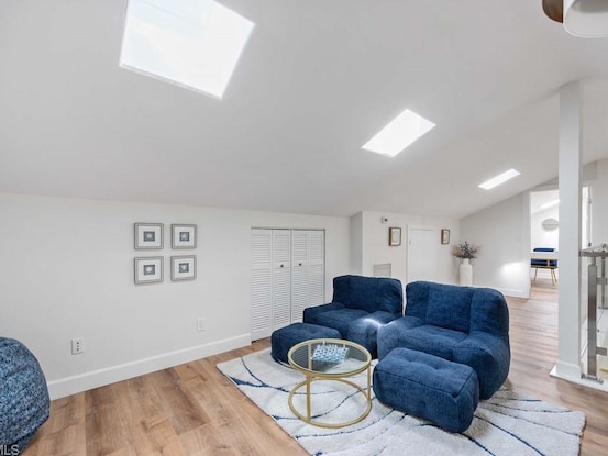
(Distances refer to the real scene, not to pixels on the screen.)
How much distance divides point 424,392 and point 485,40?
2.38 metres

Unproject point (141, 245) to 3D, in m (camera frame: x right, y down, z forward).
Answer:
(-1.54, 0.17, 2.83)

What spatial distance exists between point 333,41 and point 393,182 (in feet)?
8.59

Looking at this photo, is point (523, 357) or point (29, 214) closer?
point (29, 214)

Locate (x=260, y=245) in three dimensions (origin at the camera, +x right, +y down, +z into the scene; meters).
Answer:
(-0.55, 0.22, 3.81)

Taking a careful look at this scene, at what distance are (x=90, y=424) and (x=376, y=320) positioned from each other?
2608 millimetres

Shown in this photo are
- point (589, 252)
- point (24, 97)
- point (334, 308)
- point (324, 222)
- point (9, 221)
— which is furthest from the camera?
point (324, 222)

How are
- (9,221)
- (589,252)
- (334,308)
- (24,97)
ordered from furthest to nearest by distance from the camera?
1. (334,308)
2. (589,252)
3. (9,221)
4. (24,97)

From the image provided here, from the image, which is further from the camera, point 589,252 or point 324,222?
point 324,222

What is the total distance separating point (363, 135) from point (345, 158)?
1.22 ft

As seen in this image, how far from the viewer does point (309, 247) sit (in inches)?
172

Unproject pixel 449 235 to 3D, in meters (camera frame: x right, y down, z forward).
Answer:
(3.25, 0.17, 6.90)

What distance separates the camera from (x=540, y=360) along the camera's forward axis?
3186 millimetres

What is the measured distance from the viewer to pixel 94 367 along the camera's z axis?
259cm

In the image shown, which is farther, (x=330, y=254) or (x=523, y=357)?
(x=330, y=254)

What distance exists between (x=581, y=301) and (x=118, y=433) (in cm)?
391

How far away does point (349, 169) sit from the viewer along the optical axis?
341cm

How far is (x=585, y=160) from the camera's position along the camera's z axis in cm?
538

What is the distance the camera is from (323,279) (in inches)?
179

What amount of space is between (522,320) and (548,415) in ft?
9.88

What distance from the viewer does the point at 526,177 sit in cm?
548

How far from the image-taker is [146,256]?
2884 millimetres

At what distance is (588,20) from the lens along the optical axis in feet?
3.84
